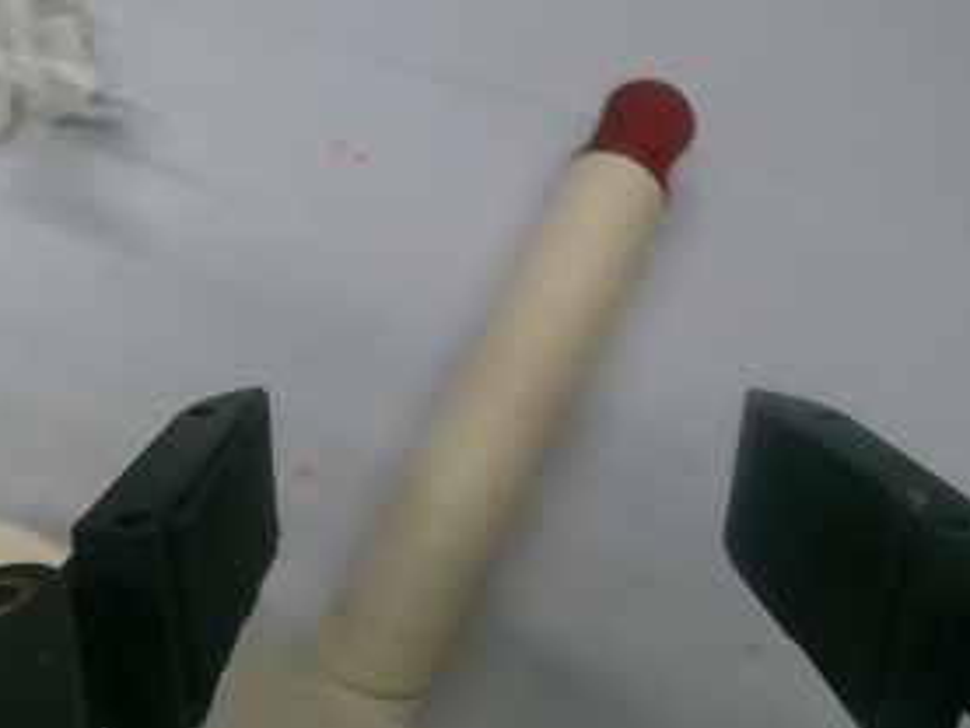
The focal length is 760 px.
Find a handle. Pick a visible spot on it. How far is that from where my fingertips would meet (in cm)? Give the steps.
Where the fingertips would meet: at (503, 464), depth ≈ 11.2 cm
Handle: at (527, 421), depth ≈ 15.3 cm
Forward = object depth - fingertip depth = 15.3 - 11.2 = 4.1 cm
Right of the fingertips ≈ 0.8 cm
Down from the fingertips ≈ -0.6 cm
Distance = √(forward² + right² + down²) = √(4.1² + 0.8² + (-0.6)²) = 4.2 cm
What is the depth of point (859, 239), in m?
0.186
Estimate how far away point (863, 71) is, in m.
0.213
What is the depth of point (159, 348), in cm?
15.4
